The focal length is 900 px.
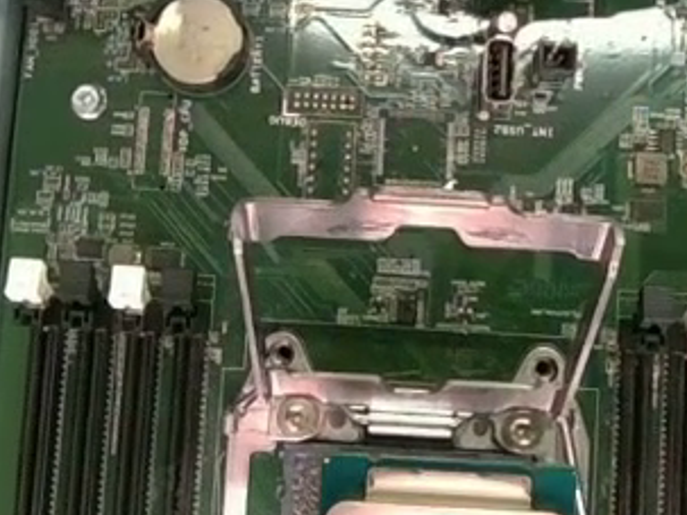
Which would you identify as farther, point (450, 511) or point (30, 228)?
point (30, 228)

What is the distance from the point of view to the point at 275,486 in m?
0.191

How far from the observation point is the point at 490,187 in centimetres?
19.4

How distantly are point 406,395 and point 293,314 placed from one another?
3.0 centimetres

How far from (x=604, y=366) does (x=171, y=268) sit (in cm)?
9.2

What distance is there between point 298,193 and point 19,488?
85mm

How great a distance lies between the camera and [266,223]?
0.467 ft

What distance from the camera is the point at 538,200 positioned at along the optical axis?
0.631ft

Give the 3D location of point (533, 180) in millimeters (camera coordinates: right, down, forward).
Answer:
(41, -17, 193)

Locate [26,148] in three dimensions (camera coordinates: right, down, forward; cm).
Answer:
(-6.9, -2.4, 20.0)

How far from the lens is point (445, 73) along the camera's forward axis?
19.6 centimetres

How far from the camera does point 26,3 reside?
20.0cm

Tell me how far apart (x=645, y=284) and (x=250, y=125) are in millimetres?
92

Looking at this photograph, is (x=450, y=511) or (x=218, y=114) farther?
(x=218, y=114)

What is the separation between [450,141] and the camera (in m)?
0.195

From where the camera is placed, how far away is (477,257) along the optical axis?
192mm

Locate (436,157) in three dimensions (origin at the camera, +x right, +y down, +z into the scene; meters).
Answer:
(0.020, -0.022, 0.195)

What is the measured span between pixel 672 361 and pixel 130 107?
0.128 meters

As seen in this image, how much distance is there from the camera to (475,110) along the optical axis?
0.639 ft

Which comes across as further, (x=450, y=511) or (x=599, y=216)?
(x=599, y=216)

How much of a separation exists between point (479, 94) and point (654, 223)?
1.85 inches
